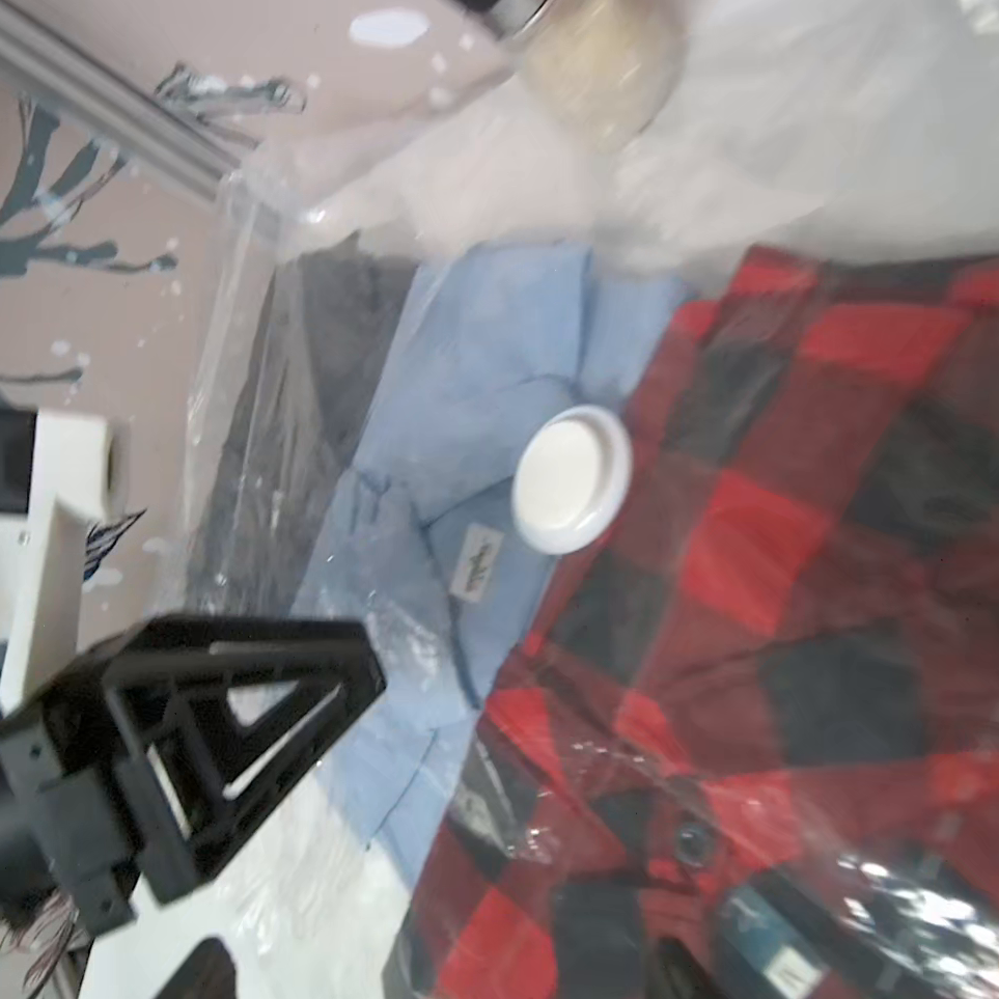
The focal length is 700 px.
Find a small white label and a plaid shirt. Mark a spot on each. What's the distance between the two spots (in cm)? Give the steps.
Small white label: pixel (483, 538), depth ≈ 31.9 cm
Plaid shirt: pixel (981, 629), depth ≈ 16.7 cm
Gap across the image ≈ 10.9 cm
Depth gap = 31.9 - 16.7 = 15.2 cm
Straight-line distance = sqrt(gap across the image^2 + depth gap^2) = sqrt(10.9^2 + 15.2^2) = 18.7 cm
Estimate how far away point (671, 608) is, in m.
0.227
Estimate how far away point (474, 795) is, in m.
0.275
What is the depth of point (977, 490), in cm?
17.3
